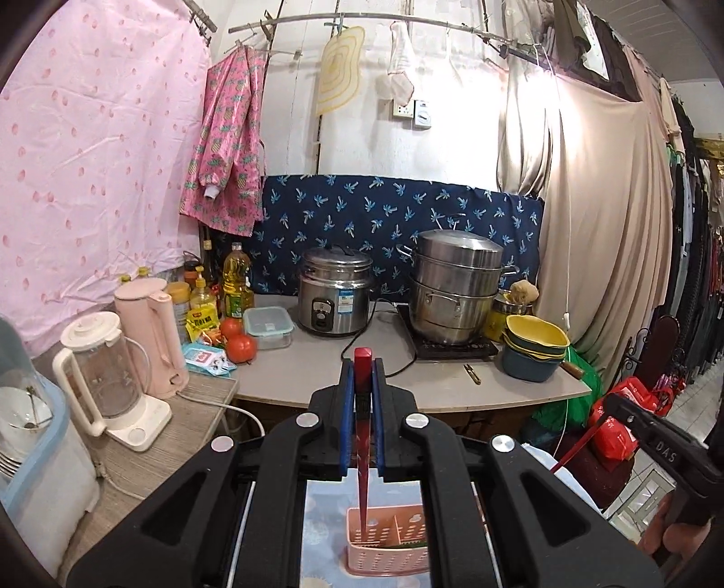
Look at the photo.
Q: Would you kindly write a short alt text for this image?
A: A black gripper reaches over a pink basket in a crowded home kitchen with hanging clothes and cookware.
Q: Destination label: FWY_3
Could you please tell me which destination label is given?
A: FWY_3
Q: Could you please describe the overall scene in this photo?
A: This is a cluttered home kitchen area with a counter holding cookware, bottles, tomatoes and stacked bowls, and a smaller surface at the left with kitchen appliances. Clothes and fabric hang around the space, including a long rack of garments on the right. In the foreground, a black gripper is positioned above a pink basket, with a slim red object upright between its jaws.
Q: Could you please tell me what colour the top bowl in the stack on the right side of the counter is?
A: The top bowl is yellow.
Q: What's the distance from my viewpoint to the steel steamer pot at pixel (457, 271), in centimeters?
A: The depth is 73 cm.
